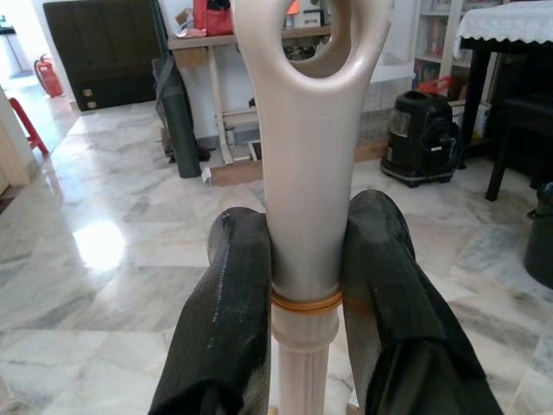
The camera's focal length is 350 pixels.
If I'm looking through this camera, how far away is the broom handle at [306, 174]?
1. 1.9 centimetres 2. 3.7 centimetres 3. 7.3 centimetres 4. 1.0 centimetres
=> 3
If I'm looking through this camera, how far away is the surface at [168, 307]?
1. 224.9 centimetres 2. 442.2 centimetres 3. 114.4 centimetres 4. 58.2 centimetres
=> 3
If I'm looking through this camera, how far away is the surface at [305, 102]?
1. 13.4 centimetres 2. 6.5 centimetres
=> 2
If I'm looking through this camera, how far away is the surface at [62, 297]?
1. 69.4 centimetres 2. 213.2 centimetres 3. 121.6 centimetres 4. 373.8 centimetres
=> 3
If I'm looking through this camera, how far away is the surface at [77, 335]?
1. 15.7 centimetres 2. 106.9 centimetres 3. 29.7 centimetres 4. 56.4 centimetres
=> 2
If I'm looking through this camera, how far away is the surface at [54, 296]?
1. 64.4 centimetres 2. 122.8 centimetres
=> 2
